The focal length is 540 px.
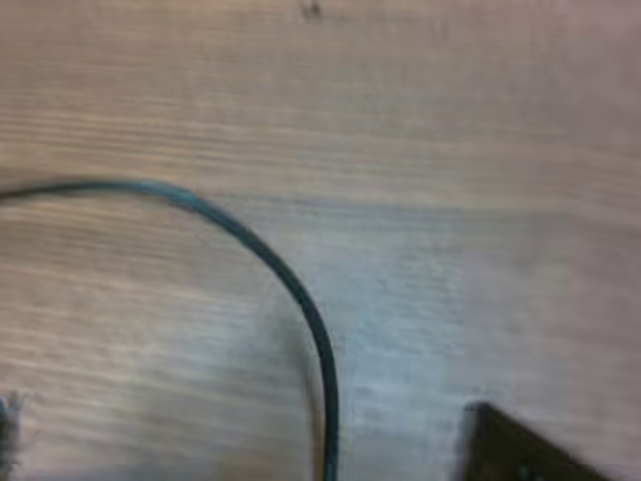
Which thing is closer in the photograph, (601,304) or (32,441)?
(32,441)

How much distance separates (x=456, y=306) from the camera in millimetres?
185

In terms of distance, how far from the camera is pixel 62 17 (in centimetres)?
21.5

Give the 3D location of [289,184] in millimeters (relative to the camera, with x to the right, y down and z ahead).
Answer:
(-12, -20, 196)

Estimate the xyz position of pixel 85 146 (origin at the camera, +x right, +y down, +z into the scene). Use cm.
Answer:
(-8.9, -3.6, 19.6)

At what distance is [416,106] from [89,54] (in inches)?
5.22

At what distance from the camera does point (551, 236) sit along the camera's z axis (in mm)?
196

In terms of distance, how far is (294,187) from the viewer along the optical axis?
195 mm

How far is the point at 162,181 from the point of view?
0.632 ft

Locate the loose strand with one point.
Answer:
[214, 216]

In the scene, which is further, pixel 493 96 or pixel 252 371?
pixel 493 96

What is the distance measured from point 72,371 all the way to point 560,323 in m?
0.159

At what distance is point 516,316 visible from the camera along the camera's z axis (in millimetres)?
185

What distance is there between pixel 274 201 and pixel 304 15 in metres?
0.084

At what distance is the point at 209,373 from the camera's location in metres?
0.172

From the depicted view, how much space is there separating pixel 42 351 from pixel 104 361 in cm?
2.2

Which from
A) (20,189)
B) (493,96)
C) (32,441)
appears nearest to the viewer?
(32,441)

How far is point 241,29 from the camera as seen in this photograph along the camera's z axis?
0.217 meters
